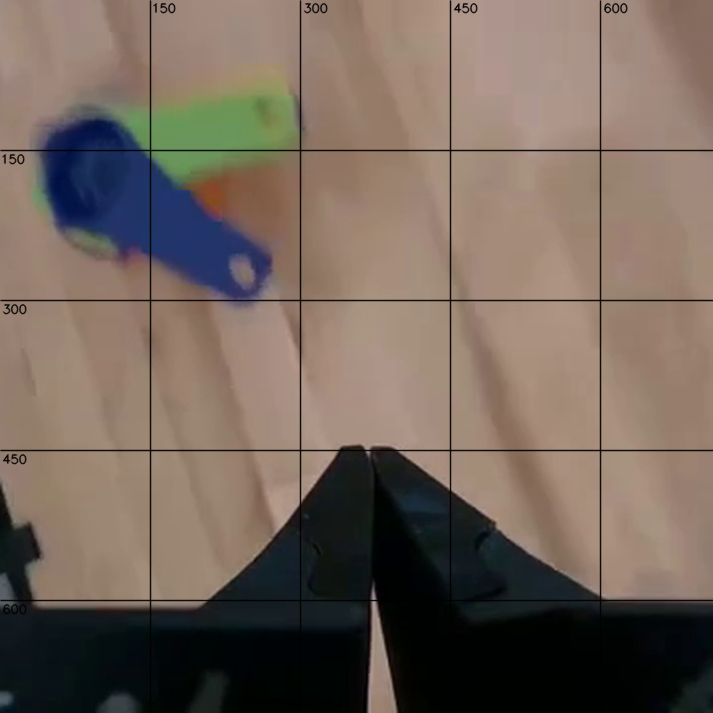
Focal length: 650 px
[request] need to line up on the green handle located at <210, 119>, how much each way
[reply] Left: 2.2 inches / up: 2.2 inches
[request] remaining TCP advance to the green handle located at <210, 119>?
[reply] Approx. 8.2 inches
